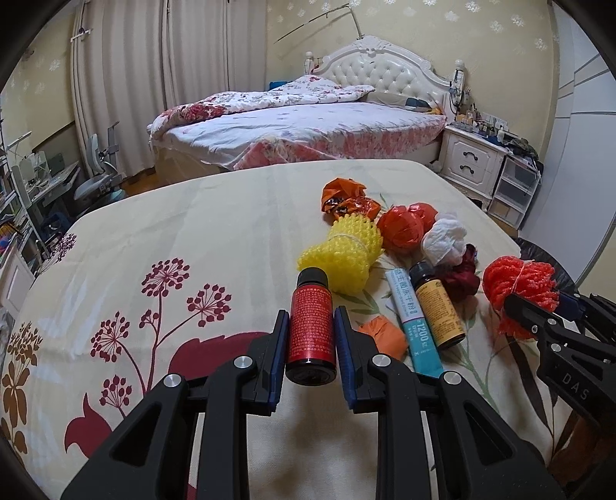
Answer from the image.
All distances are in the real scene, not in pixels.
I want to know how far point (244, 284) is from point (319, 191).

18.5 cm.

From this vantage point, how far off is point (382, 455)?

4.3 cm.

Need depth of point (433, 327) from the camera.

15.0 cm.

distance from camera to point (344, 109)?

115.4 cm.

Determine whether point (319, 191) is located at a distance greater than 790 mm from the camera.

No.

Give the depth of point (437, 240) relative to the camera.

18.3 cm.

